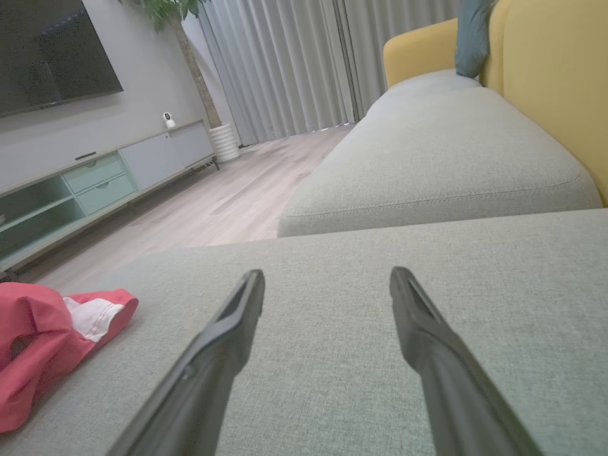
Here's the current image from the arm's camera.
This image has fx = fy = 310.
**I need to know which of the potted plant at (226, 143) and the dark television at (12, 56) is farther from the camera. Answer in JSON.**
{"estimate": "potted plant"}

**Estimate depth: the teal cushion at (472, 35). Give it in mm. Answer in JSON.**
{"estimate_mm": 1422}

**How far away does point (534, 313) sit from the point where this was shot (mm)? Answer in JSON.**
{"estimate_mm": 188}

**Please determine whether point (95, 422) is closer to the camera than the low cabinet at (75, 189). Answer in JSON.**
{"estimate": true}

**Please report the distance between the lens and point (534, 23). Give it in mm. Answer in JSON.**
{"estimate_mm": 788}

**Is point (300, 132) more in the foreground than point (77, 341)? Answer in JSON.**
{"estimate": false}

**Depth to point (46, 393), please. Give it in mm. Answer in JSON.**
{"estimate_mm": 273}

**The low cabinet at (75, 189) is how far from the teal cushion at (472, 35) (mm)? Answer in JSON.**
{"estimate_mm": 2381}

